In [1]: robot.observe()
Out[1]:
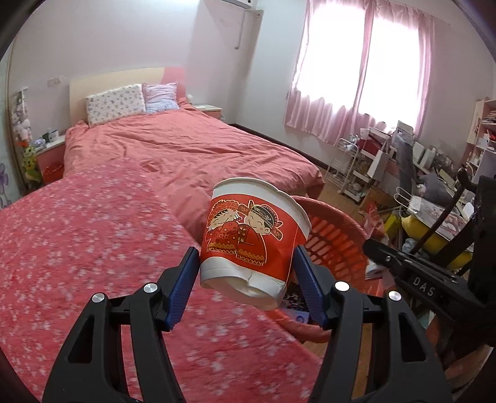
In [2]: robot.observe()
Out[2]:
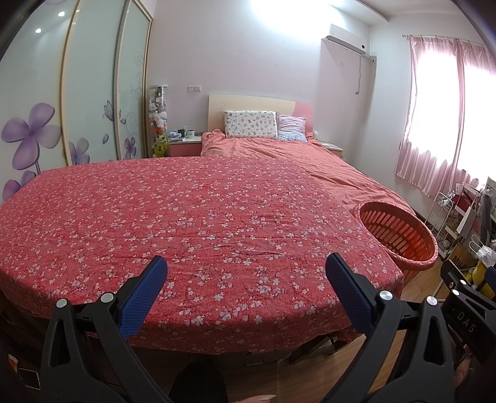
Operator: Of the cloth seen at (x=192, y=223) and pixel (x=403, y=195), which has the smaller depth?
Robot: cloth seen at (x=192, y=223)
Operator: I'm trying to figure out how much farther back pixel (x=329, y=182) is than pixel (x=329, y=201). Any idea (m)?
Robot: 0.8
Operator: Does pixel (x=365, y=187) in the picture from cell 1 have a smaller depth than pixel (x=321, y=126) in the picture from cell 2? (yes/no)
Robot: yes
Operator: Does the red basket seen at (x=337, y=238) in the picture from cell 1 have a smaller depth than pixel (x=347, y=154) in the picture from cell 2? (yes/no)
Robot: yes
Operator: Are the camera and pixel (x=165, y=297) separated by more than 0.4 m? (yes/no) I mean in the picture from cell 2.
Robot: no
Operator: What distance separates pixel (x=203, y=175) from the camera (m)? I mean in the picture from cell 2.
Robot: 0.5
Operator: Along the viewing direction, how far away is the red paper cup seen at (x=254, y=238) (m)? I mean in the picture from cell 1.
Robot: 0.1
